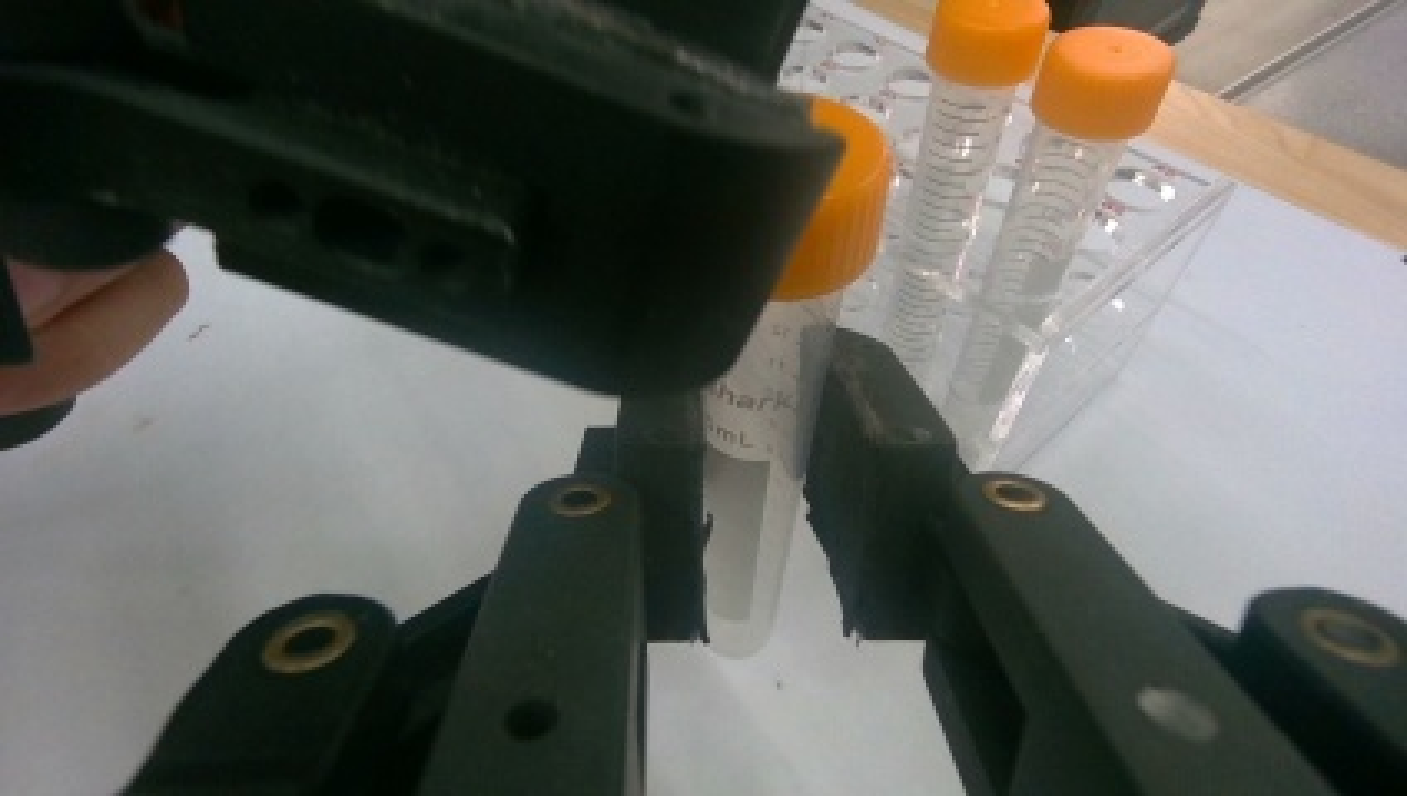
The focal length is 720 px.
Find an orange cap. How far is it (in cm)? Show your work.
Pixel: (1106, 71)
Opposite edges: (1047, 62), (1159, 104)
Size in the image = sqrt((1159 - 1047)^2 + (104 - 62)^2) = 120 px
Physical size: about 2.0 cm
Distance = focal length * physical size / size in the image = 720 * 2.0 / 120 = 12.0 cm
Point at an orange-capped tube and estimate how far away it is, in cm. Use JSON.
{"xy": [758, 402], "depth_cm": 7.8}
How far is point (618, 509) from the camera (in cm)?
7.0
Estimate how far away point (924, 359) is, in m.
0.190
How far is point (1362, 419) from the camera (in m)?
0.220
